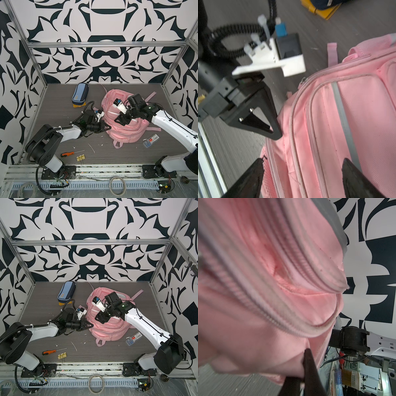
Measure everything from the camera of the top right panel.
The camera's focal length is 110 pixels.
Counting only the direction the gripper points, the bag at (374, 120) is ahead of the jaw tips by 8 cm.
Measured against the claw, the bag at (374, 120) lies right.
